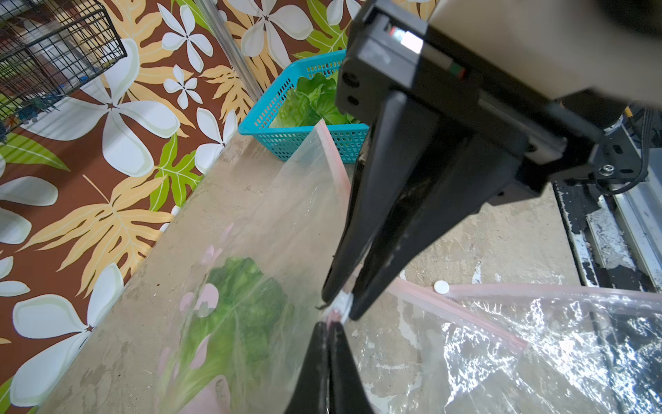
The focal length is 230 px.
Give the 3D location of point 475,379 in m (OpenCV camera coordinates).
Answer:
(0.140, 0.157, 0.222)

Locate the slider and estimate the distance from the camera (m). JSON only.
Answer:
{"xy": [342, 301], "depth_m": 0.100}

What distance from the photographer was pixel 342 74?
93 millimetres

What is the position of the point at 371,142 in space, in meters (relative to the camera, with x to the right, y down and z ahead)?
(0.015, -0.021, 0.086)

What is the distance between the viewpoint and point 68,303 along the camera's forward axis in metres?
0.43

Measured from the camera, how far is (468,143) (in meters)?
0.08

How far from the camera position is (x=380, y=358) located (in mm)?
257

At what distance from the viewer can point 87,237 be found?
1.468 ft

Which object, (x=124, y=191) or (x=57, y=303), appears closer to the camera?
(x=57, y=303)

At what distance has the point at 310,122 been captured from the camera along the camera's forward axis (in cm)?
39.8

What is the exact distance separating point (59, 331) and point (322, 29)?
2.708 ft

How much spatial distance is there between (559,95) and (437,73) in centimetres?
4.0

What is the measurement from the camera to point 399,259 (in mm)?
88

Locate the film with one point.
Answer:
(243,297)

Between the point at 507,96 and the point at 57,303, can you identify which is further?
the point at 57,303

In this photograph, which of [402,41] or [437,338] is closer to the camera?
[402,41]

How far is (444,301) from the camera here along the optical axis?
0.878 ft

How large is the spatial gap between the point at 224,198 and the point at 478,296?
0.50m

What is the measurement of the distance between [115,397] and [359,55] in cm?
51.4
